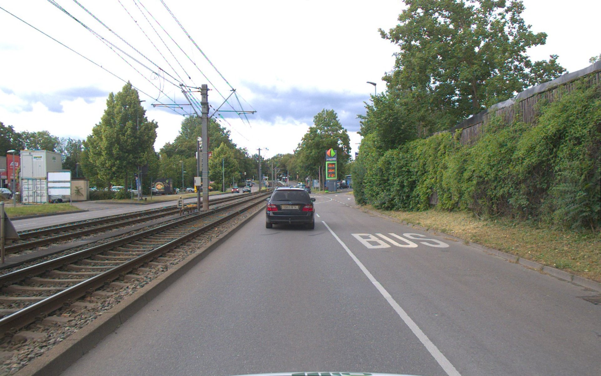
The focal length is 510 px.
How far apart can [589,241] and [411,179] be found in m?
15.3

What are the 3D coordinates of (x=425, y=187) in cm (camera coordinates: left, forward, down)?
(-555, 2345, 13)

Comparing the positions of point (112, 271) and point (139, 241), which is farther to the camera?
point (139, 241)

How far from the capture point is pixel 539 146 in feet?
38.7

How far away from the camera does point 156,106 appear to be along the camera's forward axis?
1212 inches

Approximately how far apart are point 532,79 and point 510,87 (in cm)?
582

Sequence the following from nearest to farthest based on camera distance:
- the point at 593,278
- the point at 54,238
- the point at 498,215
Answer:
the point at 593,278
the point at 498,215
the point at 54,238

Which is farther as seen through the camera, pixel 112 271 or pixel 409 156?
pixel 409 156

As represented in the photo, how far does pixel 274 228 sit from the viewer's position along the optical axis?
18.5m

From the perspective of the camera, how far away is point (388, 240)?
1446 centimetres

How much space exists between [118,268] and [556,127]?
9.45 m

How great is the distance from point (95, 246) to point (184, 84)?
65.4 feet

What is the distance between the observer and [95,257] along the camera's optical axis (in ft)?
35.5

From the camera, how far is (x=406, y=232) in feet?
55.2

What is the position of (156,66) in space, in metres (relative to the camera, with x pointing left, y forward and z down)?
(7.13, 24.26, -5.40)

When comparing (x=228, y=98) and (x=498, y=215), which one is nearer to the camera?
(x=498, y=215)

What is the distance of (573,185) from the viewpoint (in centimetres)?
1062

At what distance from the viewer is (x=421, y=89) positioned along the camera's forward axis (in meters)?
28.0

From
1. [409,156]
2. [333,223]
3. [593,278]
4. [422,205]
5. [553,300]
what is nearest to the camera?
[553,300]

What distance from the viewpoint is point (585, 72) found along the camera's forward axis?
11.6 metres

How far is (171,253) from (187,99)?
883 inches

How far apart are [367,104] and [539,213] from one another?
1848 cm

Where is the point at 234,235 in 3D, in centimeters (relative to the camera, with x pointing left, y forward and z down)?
(219, 1566, 150)
